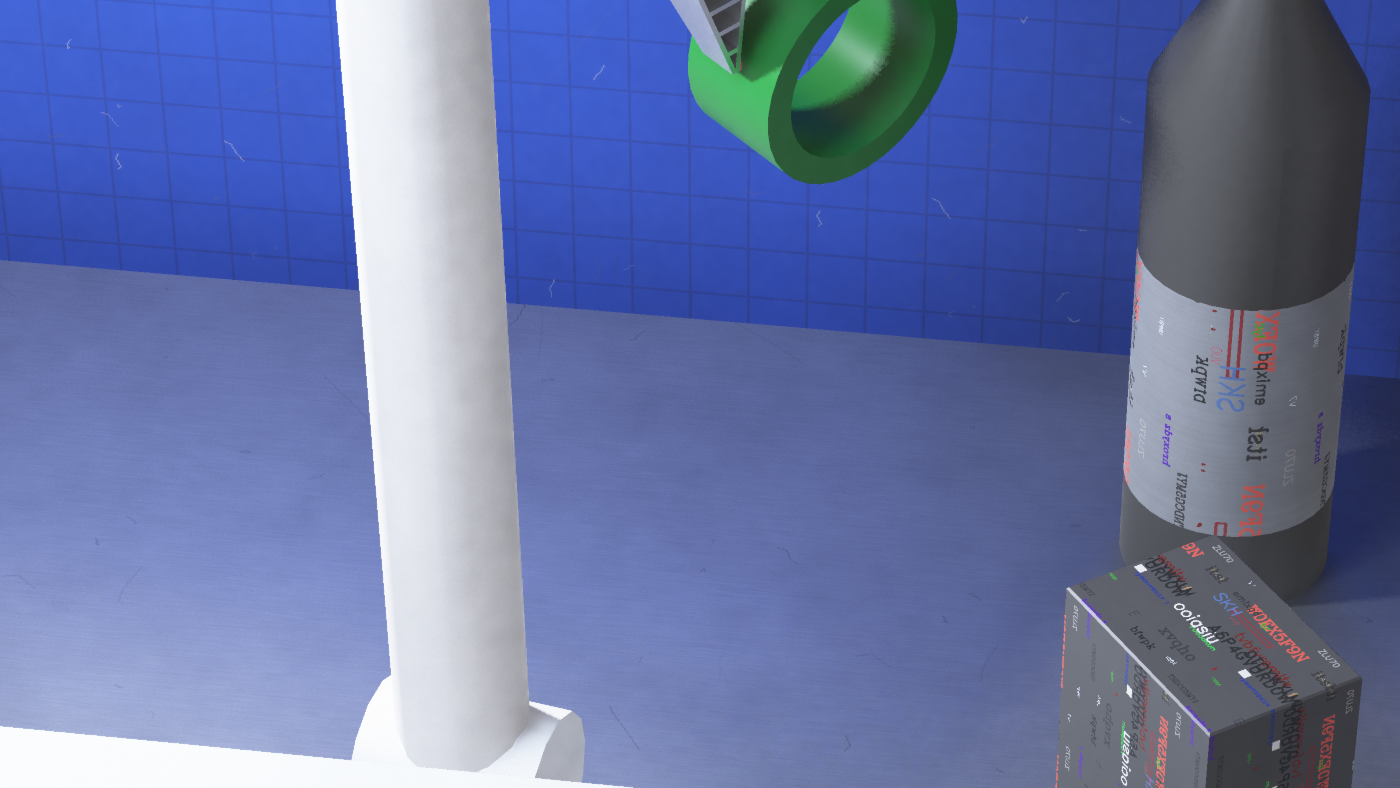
Q1. What's the camera's distance to the spot at pixel (x=118, y=18)?
A1. around 7.2 ft

Q2. What is the distance between the spot at pixel (x=1280, y=133) and the spot at pixel (x=325, y=18), measured point to point?
A2. around 1.6 ft

Q3. How far into the scene is the spot at pixel (x=1280, y=133), counting from the camera?
A3. around 6.1 ft

Q4. Give the 3D distance separating the spot at pixel (x=574, y=234) and the spot at pixel (x=118, y=18).
A4. around 0.8 ft

Q5. What distance separates the spot at pixel (x=252, y=314) from the camera?
A5. around 7.2 ft

